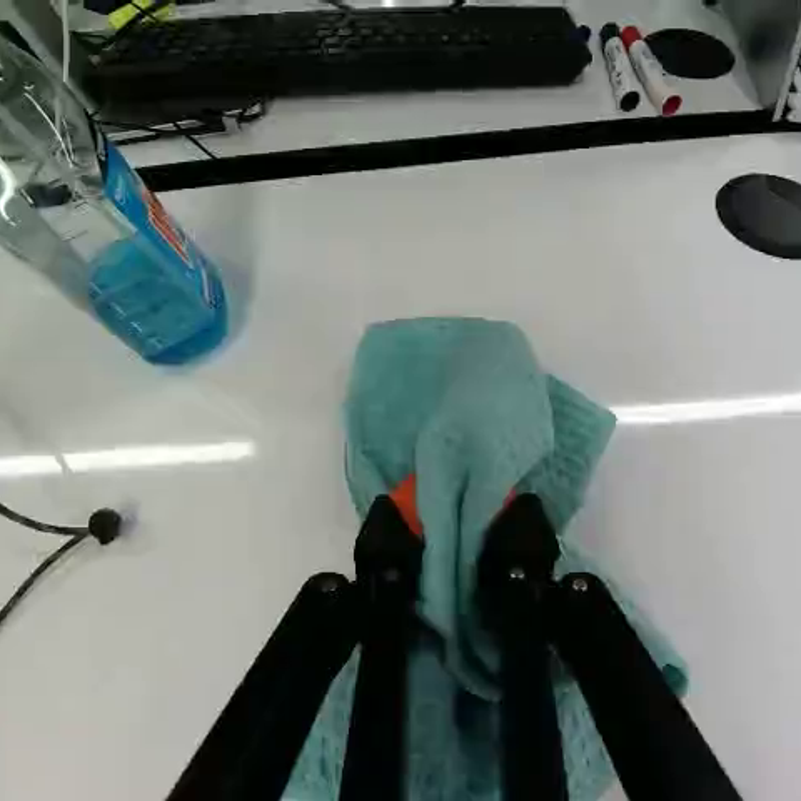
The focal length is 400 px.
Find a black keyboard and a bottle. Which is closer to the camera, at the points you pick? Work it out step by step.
Black keyboard: at (186, 62), depth: about 33.6 cm
Bottle: at (74, 182), depth: about 16.5 cm
Comparison: 16.5 < 33.6
Closer to the camera: bottle
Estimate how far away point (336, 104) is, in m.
0.36
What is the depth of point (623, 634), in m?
0.11
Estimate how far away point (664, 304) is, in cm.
27.1
